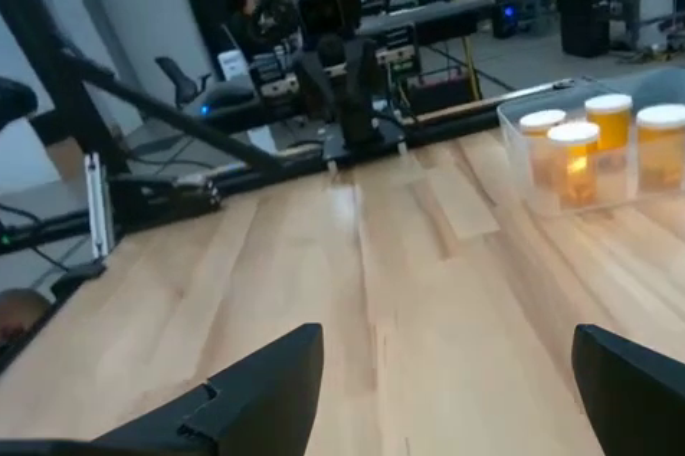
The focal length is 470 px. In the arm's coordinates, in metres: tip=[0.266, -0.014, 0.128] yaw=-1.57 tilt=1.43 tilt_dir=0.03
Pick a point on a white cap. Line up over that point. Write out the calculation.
White cap: at (664, 115)
Where the gripper would land: below the image
Gap right in the image ~ 0.206 m
Gap up in the image ~ 0.335 m
Image right, in the arm's axes = (cos(yaw), sin(yaw)) = (cos(-1.57), sin(-1.57)) = (0.001, -1.000)
Image up, in the arm's axes = (-sin(yaw), cos(yaw)) = (1.000, 0.001)
Move = gap right * image right + gap up * image up = 0.206 * (0.001, -1.000) + 0.335 * (1.000, 0.001) = (0.335, -0.206) m
Target = tip + move = (0.266, -0.014) + (0.335, -0.206) = (0.601, -0.220) m
Distance to move = sqrt(0.335**2 + (-0.206)**2) = 0.393 m
Already lined up (within 0.02 m)? 0.393 >= 0.02, so no
